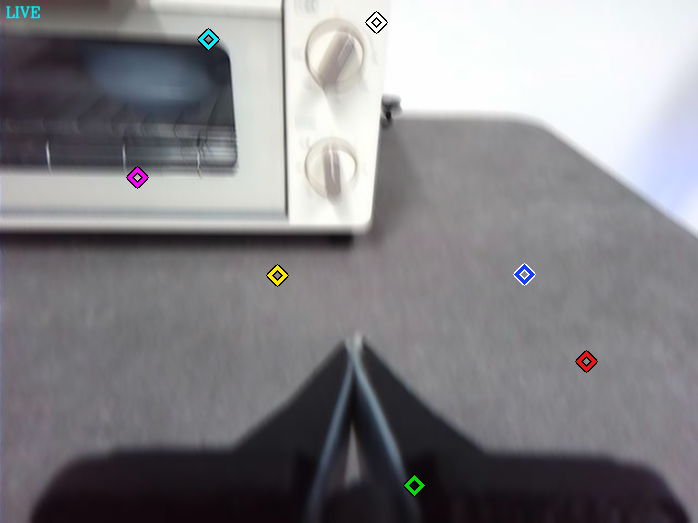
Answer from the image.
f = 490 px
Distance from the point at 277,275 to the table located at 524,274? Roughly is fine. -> 8 in
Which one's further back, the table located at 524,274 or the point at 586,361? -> the table located at 524,274
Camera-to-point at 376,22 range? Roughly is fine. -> 12 in
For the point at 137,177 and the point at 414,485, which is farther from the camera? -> the point at 137,177
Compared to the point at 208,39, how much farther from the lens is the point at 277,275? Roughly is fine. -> 3 in
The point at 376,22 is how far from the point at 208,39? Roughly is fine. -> 4 in
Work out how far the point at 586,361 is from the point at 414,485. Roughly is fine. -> 11 in
